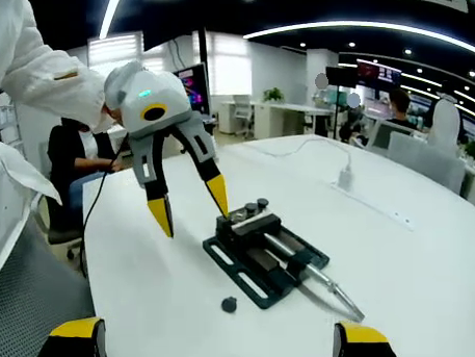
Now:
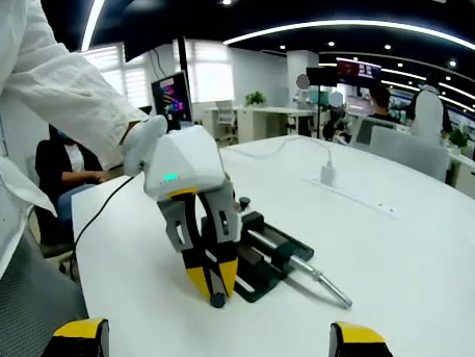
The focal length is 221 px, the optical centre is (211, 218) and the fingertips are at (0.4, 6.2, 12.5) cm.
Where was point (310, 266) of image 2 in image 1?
[326, 276]
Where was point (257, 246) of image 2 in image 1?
[272, 250]
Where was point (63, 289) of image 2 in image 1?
[69, 281]
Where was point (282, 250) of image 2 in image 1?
[298, 257]
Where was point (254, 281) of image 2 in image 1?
[267, 287]
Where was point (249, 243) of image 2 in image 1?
[265, 246]
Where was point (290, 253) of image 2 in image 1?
[307, 261]
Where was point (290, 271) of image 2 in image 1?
[305, 278]
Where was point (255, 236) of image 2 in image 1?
[271, 240]
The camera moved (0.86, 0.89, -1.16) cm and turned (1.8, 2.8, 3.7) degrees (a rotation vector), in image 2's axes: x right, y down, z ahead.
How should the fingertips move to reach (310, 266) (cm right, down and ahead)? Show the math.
Match in image 1: (326, 276)
Lens distortion: too large to triangulate
Estimated depth ≈ 24.5 cm
Right of the camera ≈ 11.9 cm
Down from the camera ≈ 5.8 cm
From the fingertips = (right, down, depth) − fingertips = (11.9, 5.8, 24.5) − (0.4, 6.2, 12.5) = (11.5, -0.4, 12.0) cm
Would the fingertips close on that exact spot? no
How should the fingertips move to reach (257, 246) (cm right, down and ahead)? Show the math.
Match in image 1: (272, 250)
Lens distortion: small
Corrected for the turn = (272, 250) rotated by (-1.8, -2.8, -3.7) degrees = (263, 253)
Shift in y = 253 − 246 = 7 px, too small to triangulate
Estimated depth ≈ 30.6 cm
Right of the camera = (x − centre x) × depth / focal length = (257 − 211) × 30.6 / 221 = 6.4 cm
Down from the camera = (y − centre y) × depth / focal length = (246 − 218) × 30.6 / 221 = 3.9 cm
From the fingertips = (right, down, depth) − fingertips = (6.4, 3.9, 30.6) − (0.4, 6.2, 12.5) = (6.0, -2.3, 18.1) cm
Would the fingertips close on that exact spot? no
